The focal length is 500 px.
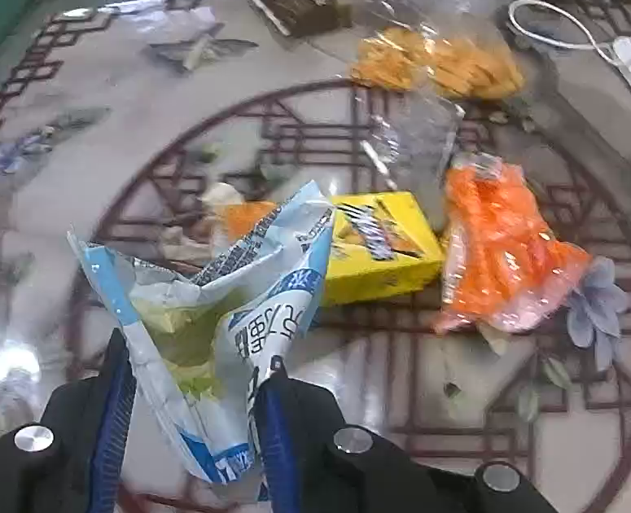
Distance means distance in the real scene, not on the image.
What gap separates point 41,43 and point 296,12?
0.362 metres

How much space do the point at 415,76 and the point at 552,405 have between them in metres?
0.264

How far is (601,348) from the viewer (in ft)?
0.976

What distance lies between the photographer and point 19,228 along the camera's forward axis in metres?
0.376

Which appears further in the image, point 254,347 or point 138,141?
point 138,141

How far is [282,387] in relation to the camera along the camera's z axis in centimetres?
9.9

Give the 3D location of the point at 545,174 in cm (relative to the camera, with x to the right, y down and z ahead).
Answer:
(19.5, -6.2, 38.2)

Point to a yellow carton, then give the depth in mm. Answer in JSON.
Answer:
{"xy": [385, 249], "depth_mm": 293}

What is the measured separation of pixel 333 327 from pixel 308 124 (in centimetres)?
19.2

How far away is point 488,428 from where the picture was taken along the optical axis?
276 mm

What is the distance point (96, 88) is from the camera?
48.3 cm

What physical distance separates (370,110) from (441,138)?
0.253 feet

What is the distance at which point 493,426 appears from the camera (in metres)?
0.277

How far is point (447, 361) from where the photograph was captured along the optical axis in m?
0.302

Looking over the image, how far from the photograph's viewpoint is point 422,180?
37.4 cm

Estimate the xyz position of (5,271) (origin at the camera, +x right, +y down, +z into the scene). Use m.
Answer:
(-0.250, 0.016, 0.351)

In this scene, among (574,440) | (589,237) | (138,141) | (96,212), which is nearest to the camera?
(574,440)

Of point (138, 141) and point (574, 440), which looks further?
point (138, 141)

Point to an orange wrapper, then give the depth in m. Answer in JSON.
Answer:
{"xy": [499, 253], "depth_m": 0.300}
